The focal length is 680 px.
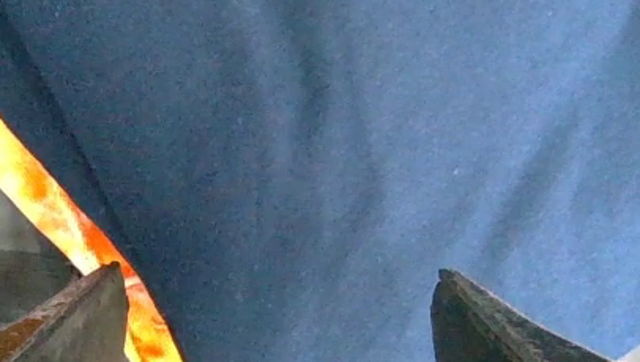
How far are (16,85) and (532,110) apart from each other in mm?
150

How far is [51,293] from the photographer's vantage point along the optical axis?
0.201 m

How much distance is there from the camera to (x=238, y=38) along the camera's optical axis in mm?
165

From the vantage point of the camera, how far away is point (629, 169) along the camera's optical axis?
0.234 m

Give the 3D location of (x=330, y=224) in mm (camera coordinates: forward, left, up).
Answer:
(184, -2, -12)

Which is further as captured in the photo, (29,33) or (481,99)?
(481,99)

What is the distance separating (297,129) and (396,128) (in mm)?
31

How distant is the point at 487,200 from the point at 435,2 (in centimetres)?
6.2

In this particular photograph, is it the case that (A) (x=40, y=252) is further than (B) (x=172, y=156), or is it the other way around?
(A) (x=40, y=252)

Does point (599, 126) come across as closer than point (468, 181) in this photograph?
No

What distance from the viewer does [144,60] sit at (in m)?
0.156

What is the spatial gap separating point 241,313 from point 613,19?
0.508 ft

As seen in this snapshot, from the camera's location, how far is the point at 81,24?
0.492ft

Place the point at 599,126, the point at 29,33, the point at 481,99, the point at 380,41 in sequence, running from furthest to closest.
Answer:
the point at 599,126 > the point at 481,99 > the point at 380,41 > the point at 29,33

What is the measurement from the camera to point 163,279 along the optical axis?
163mm

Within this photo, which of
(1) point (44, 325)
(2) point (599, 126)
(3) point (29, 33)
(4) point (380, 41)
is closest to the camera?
(1) point (44, 325)

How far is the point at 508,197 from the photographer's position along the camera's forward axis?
0.705 ft

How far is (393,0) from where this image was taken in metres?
0.185

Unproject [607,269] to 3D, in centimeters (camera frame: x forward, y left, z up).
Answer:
(23.2, -9.6, -3.0)

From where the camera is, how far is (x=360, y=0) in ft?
0.588

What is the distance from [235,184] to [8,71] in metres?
0.059

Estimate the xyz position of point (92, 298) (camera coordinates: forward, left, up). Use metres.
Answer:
(0.120, 0.041, -0.021)

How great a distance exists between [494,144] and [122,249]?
115 mm
